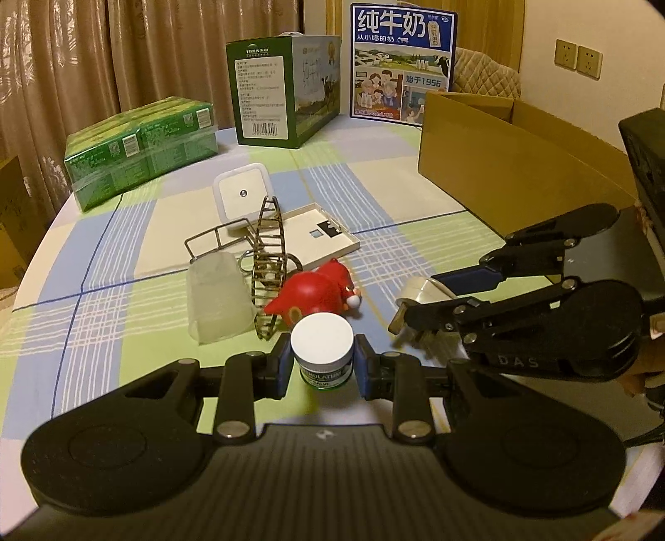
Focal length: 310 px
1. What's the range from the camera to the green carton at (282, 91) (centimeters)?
The camera is 44.6 centimeters from the green carton at (282, 91).
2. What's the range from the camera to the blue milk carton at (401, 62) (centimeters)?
The camera is 54.0 centimeters from the blue milk carton at (401, 62).
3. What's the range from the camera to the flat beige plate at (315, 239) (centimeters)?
The camera is 32.0 centimeters from the flat beige plate at (315, 239).
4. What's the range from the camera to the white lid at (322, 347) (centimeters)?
The camera is 13.8 centimeters from the white lid at (322, 347).
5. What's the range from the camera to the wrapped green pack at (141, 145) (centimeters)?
The camera is 39.6 centimeters from the wrapped green pack at (141, 145).
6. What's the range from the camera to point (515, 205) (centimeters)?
The camera is 28.7 centimeters from point (515, 205).
